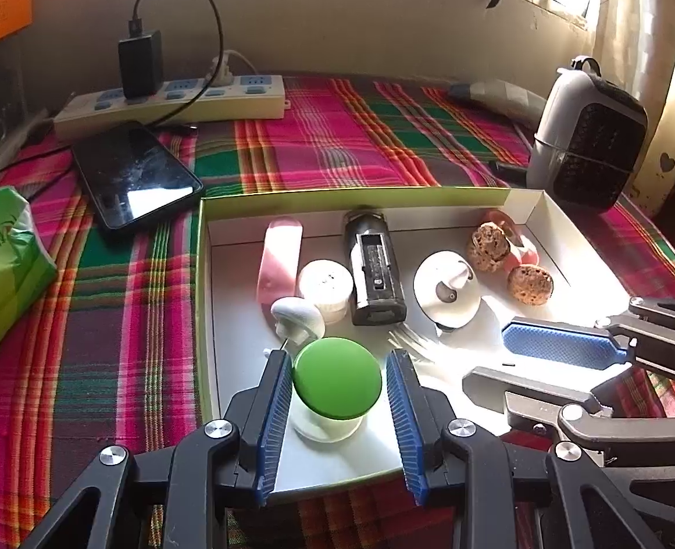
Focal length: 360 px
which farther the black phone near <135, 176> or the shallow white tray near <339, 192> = black phone
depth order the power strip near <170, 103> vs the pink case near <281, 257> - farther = power strip
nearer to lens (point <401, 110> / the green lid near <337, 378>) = green lid near <337, 378>
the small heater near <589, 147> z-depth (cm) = 23.8
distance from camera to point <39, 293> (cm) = 15.5
